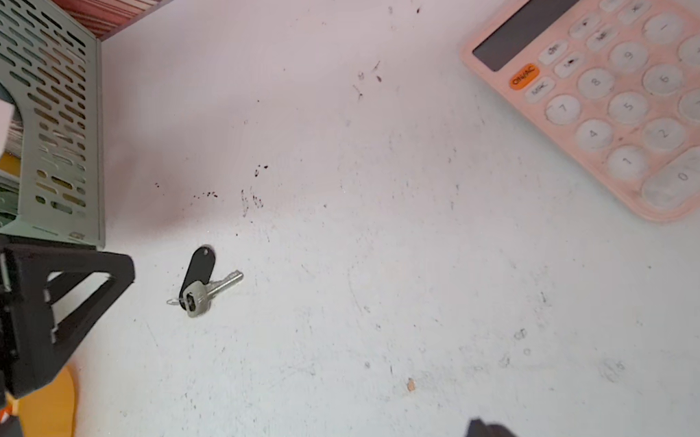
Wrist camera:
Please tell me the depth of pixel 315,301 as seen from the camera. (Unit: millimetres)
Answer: 320 mm
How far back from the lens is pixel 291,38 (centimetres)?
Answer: 39.5 cm
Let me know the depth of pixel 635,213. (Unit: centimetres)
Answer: 27.6 cm
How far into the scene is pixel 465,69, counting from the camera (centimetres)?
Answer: 33.0 cm
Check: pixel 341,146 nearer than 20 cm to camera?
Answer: no
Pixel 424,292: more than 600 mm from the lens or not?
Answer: no
